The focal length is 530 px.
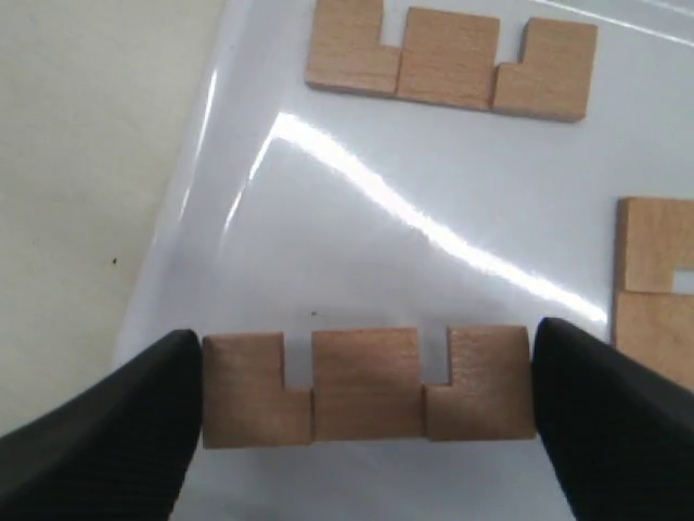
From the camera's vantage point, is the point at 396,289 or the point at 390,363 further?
the point at 396,289

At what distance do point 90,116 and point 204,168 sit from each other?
0.120 ft

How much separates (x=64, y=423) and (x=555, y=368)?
8.7cm

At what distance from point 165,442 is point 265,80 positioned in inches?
3.81

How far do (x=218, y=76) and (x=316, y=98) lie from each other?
28 millimetres

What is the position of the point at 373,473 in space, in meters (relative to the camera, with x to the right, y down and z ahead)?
(0.008, 0.064, 0.147)

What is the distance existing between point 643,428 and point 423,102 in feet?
0.322

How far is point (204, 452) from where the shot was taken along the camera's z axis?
0.149m

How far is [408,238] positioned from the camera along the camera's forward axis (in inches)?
5.85

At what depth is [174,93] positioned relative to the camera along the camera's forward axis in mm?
153

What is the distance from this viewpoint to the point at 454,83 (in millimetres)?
147

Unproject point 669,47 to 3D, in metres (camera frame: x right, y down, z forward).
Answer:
(0.089, -0.052, 0.147)

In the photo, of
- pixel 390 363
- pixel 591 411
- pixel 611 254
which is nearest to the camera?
pixel 591 411

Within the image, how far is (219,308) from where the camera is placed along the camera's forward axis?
0.492 ft

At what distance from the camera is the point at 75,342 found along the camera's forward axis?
152mm

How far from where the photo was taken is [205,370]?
0.118 m

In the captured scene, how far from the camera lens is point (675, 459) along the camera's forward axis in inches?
2.80

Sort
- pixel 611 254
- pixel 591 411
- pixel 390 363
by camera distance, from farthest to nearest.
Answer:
1. pixel 611 254
2. pixel 390 363
3. pixel 591 411

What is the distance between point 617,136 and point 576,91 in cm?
1.7

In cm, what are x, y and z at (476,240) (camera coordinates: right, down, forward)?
(3.6, 0.0, 14.8)

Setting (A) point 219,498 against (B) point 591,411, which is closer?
(B) point 591,411

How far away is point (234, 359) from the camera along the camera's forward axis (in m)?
0.118

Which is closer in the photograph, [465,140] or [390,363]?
[390,363]
